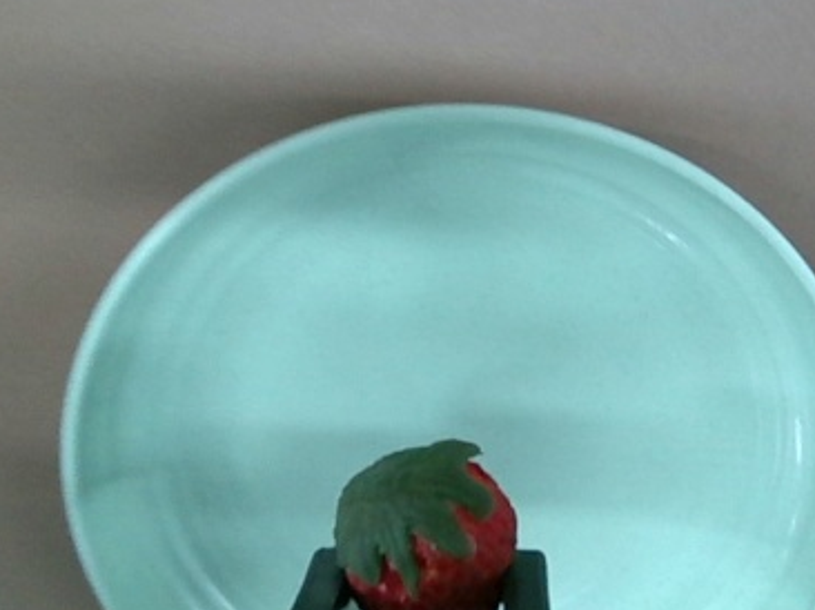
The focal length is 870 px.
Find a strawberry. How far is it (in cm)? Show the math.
Pixel: (426, 526)
Edge pixels: (355, 592), (512, 514)
Span in pixels = √((512 − 355)² + (592 − 514)²) = 175 px
True span ≈ 2.9 cm
Distance from the camera = focal length × true span / span in pixels = 870 × 2.9 / 175 = 14.4 cm
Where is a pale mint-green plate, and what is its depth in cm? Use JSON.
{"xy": [522, 281], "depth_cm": 21.9}
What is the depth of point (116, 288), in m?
0.196
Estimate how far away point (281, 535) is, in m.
0.243
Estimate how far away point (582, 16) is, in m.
0.202
